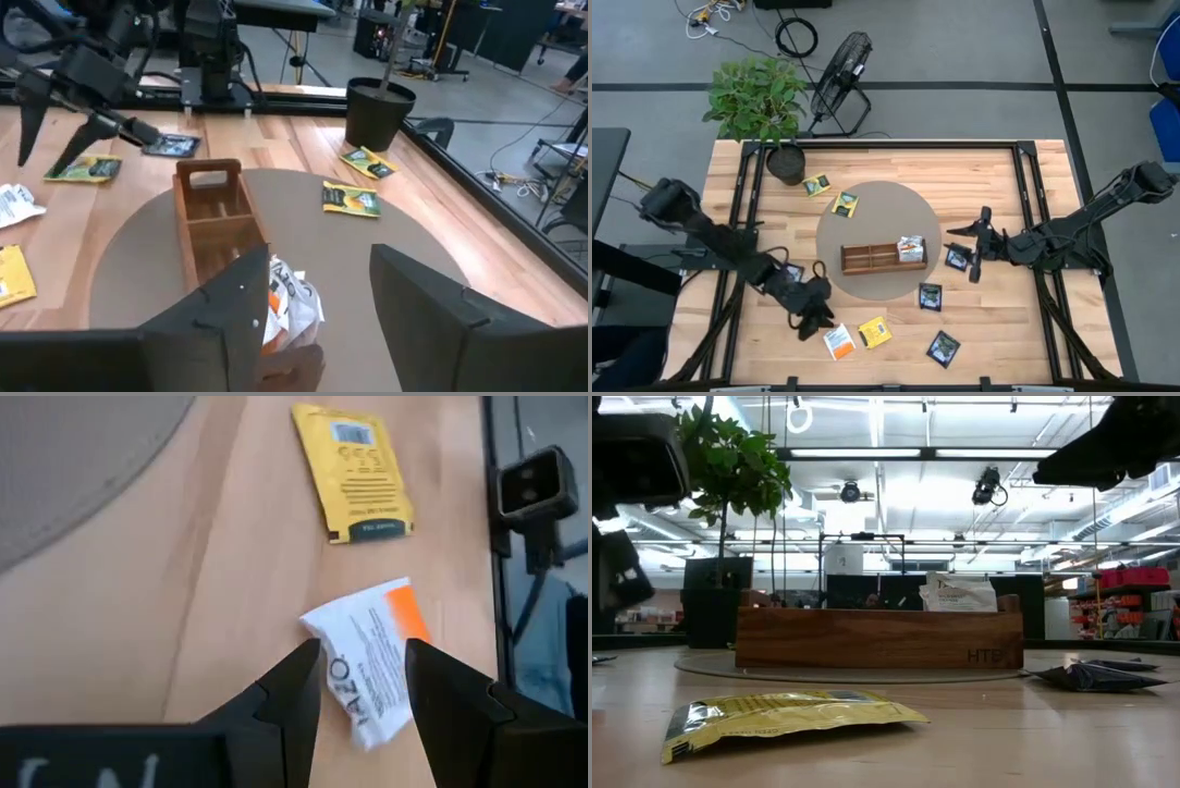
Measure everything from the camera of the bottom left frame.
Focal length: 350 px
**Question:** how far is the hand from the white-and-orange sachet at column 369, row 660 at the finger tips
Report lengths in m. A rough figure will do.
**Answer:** 0.05 m

